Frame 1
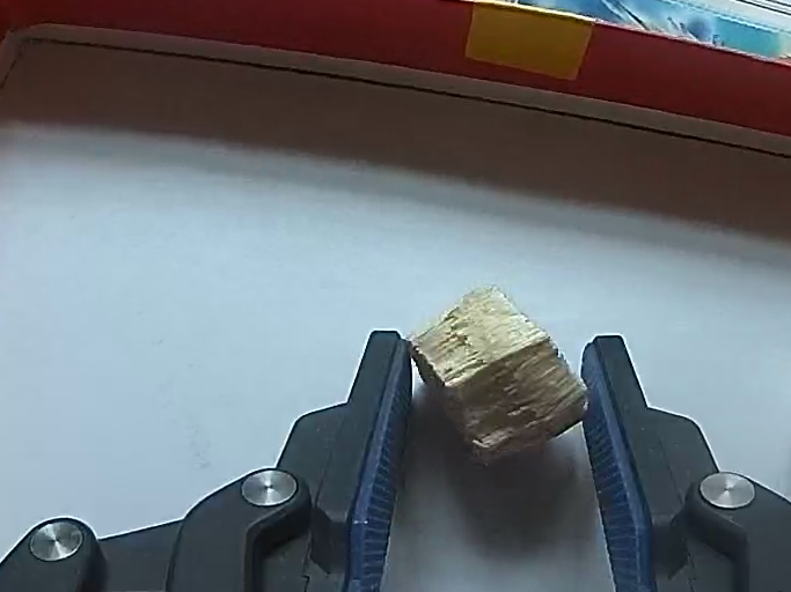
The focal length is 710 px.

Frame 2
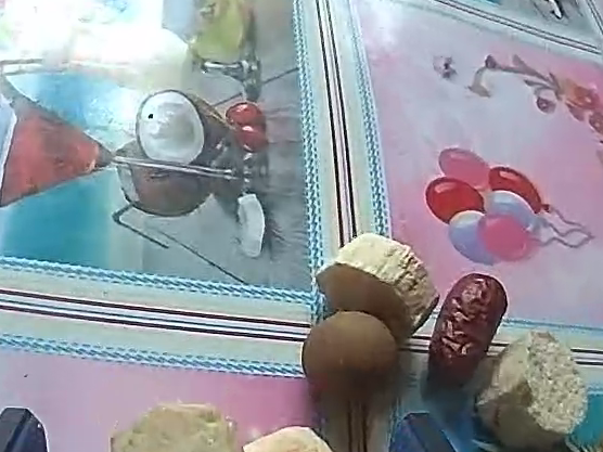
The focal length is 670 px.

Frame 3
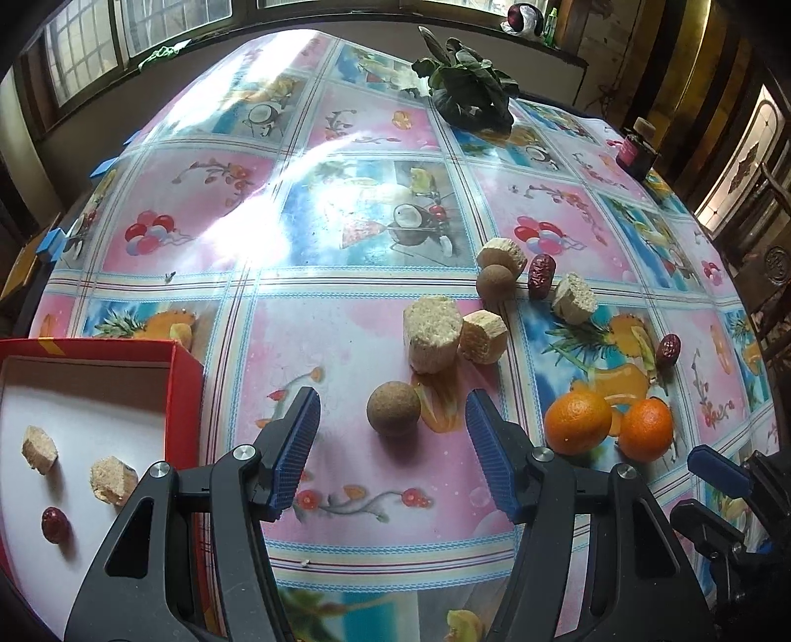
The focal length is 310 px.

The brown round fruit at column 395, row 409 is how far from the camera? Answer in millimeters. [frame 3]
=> It's about 118 mm away.
